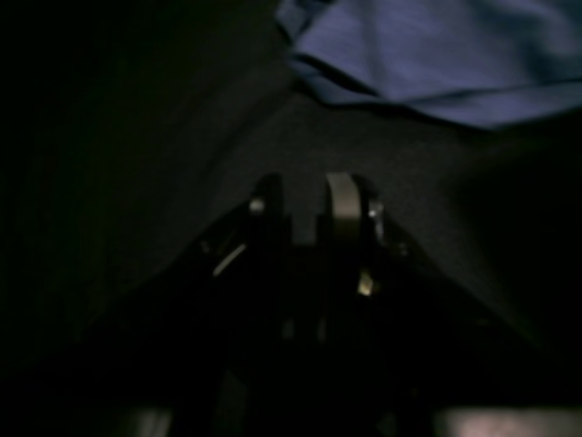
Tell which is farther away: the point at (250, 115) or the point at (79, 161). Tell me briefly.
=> I'd go with the point at (79, 161).
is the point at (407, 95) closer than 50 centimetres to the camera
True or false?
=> true
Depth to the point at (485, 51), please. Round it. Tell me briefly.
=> 19 centimetres or so.
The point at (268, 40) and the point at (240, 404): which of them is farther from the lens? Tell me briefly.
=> The point at (268, 40) is the farther one.
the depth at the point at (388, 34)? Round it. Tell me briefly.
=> Roughly 22 centimetres from the viewpoint.
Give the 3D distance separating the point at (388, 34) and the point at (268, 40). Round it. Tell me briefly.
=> roughly 9 centimetres
